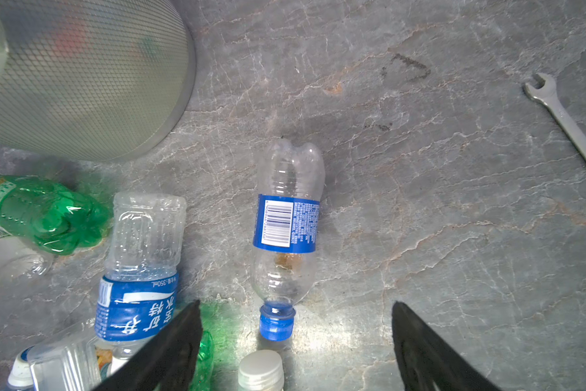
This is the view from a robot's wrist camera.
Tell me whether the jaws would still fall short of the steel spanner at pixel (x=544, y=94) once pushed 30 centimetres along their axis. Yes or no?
No.
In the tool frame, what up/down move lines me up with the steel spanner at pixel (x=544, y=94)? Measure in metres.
The up/down move of the end effector in its own frame that lines it up with the steel spanner at pixel (x=544, y=94) is 0.068 metres up.
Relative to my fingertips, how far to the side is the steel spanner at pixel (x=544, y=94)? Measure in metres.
Taken left-right from the claw, the steel spanner at pixel (x=544, y=94) is located 0.240 metres to the right.
